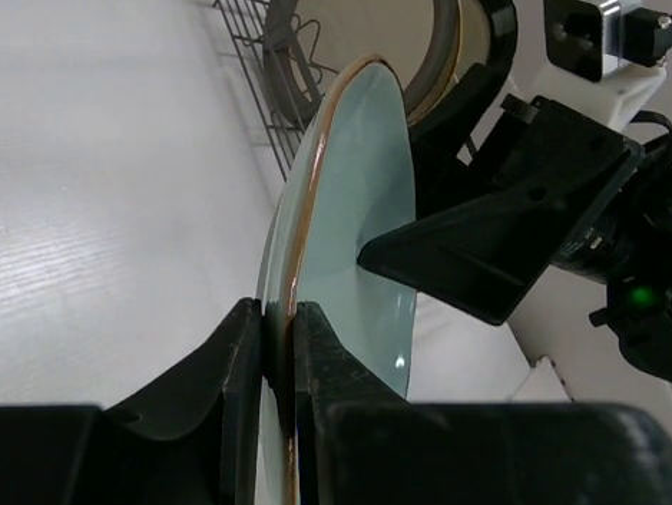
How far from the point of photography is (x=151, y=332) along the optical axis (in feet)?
1.321

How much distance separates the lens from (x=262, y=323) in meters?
0.134

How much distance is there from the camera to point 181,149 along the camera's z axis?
0.489 m

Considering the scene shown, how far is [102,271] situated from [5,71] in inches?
6.58

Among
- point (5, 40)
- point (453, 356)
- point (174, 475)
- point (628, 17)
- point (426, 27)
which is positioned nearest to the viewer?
point (174, 475)

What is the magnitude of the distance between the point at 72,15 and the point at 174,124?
0.403ft

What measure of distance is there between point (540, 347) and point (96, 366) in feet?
2.129

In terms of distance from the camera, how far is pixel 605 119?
0.270m

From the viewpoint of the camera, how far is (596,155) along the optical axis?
24.3 cm

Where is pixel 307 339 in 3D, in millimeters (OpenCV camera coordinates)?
(-6, 17, 110)

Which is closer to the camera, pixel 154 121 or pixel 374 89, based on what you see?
pixel 374 89

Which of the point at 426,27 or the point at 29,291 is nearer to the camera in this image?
the point at 29,291

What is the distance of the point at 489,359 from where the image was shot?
0.723m

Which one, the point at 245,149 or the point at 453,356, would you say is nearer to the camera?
the point at 245,149

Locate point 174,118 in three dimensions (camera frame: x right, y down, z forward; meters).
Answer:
(-0.147, -0.121, 0.497)

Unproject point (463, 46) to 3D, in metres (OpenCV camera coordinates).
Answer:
(0.139, -0.226, 0.621)

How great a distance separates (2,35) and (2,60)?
0.081 feet

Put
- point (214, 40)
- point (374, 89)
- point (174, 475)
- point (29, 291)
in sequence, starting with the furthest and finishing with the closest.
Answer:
1. point (214, 40)
2. point (29, 291)
3. point (374, 89)
4. point (174, 475)

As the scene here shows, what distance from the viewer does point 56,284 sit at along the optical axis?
366mm

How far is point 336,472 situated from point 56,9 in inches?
20.70

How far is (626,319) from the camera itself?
1.079ft

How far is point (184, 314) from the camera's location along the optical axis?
42.8 cm

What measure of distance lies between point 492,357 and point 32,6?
24.74 inches
